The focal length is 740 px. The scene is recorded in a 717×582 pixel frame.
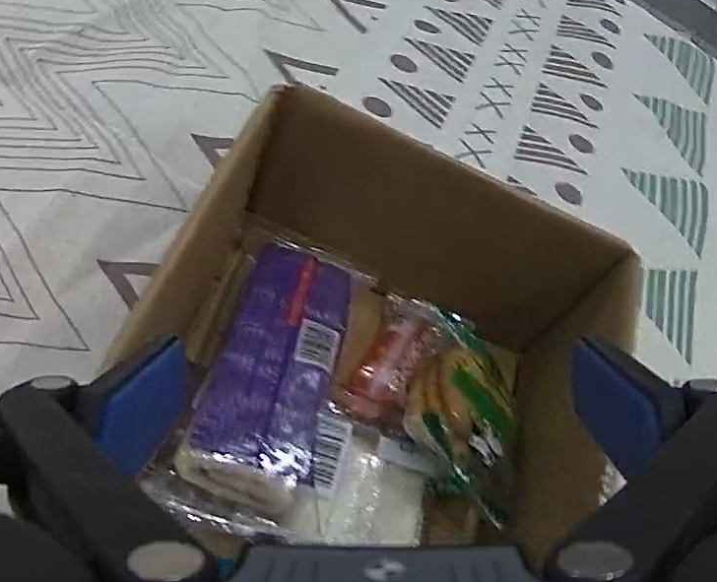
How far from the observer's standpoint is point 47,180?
1.017 feet

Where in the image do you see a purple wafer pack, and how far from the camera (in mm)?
[264,380], 255 mm

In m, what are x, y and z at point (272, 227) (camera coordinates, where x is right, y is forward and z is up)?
(-0.037, 0.316, 0.027)

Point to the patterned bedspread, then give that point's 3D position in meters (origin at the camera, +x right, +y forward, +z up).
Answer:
(18, 65), at (-0.177, 0.337, 0.110)

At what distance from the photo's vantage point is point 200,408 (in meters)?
0.243

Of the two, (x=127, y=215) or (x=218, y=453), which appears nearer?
(x=218, y=453)

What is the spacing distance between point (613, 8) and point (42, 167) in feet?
1.442

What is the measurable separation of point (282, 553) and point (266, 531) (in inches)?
6.98

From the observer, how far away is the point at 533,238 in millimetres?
274

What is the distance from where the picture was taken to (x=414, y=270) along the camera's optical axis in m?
0.311

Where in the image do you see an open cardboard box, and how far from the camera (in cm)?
(441, 203), 27.6 cm

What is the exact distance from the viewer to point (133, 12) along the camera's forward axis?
1.233 ft

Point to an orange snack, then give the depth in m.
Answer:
[392,351], 0.292 m

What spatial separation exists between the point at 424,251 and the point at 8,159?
195 mm

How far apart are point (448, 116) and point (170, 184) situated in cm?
17.7

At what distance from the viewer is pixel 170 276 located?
0.212 m

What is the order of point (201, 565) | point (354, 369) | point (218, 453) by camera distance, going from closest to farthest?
point (201, 565) → point (218, 453) → point (354, 369)

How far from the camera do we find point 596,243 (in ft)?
0.870

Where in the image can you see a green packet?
(471, 410)

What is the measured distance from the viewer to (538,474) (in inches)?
10.49

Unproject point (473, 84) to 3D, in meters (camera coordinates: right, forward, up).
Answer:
(0.072, 0.444, 0.129)

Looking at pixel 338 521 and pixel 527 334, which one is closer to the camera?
pixel 338 521
